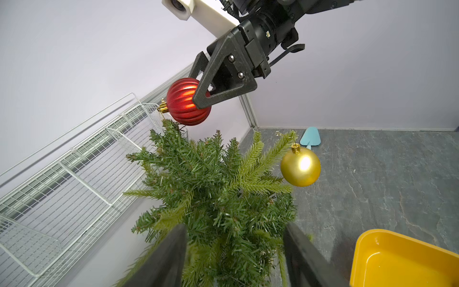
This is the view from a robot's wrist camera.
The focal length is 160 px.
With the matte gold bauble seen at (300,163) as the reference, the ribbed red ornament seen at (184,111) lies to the left in the picture.
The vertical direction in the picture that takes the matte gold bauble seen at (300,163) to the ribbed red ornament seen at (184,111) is up.
